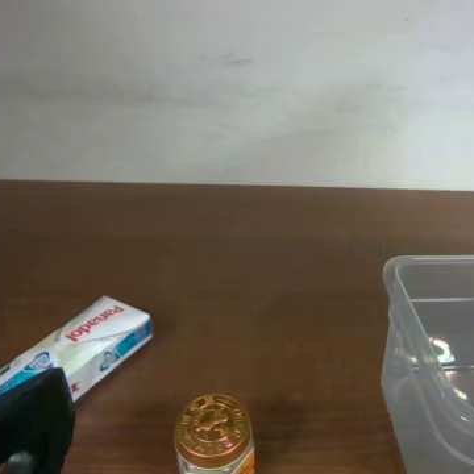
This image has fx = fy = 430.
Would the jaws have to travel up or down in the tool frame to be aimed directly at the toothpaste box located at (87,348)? down
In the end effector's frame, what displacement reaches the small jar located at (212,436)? left by 36 millimeters, down by 116 millimeters, forward by 81 millimeters
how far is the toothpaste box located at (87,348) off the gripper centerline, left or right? left by 138 millimeters
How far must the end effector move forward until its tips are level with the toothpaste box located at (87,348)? 163 millimeters
